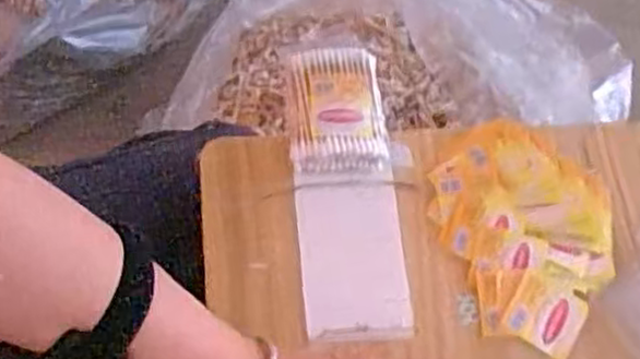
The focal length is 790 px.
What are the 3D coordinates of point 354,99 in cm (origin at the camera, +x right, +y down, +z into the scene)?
(2.0, -5.0, 49.4)

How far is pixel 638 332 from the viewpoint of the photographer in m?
0.491

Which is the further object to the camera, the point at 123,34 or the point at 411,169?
the point at 123,34

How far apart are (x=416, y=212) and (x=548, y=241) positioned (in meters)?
0.079

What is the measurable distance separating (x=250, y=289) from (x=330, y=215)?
0.067 m

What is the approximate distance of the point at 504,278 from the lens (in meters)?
0.490

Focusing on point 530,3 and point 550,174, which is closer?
point 550,174

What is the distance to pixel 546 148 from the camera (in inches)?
20.02

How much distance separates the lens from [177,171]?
488mm

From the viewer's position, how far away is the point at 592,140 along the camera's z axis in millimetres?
514

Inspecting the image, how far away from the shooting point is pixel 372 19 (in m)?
0.965

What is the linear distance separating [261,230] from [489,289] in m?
0.138

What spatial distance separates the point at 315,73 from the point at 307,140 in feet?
0.144

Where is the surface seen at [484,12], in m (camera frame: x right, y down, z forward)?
(0.190, -0.197, 0.938)

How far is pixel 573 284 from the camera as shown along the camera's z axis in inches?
19.37

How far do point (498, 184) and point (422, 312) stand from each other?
0.302 ft

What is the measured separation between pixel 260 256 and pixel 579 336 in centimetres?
18.7

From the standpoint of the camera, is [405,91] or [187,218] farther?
[405,91]

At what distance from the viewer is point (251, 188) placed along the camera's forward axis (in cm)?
48.8

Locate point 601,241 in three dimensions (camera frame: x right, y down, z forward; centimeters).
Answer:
(16.6, 3.5, 50.3)

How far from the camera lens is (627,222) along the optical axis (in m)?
0.510
